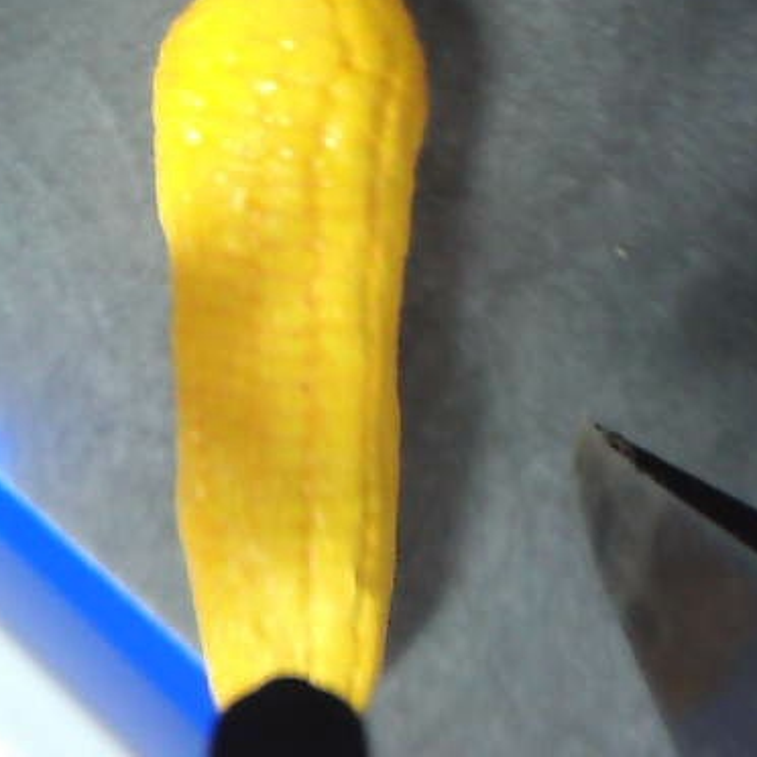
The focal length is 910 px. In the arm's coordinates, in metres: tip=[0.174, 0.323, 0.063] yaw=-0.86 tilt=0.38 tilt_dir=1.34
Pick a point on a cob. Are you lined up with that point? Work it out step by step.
Cob: pixel (289, 312)
Where the gripper would land: (302, 460)
Offset right in the picture ≈ -0.002 m
Offset up in the picture ≈ 0.023 m
Picture right, in the arm's axes = (cos(yaw), sin(yaw)) = (cos(-0.86), sin(-0.86)) = (0.652, -0.758)
Picture up, in the arm's axes = (-sin(yaw), cos(yaw)) = (0.758, 0.652)
Move = offset right × picture right + offset up × picture up = -0.002 × (0.652, -0.758) + 0.023 × (0.758, 0.652) = (0.016, 0.017) m
Goal = tip + move = (0.174, 0.323) + (0.016, 0.017) = (0.190, 0.340) m
Length of the move = √(0.016² + 0.017²) = 0.023 m
Lined up (within 0.02 m)? 0.023 ≥ 0.02, so no
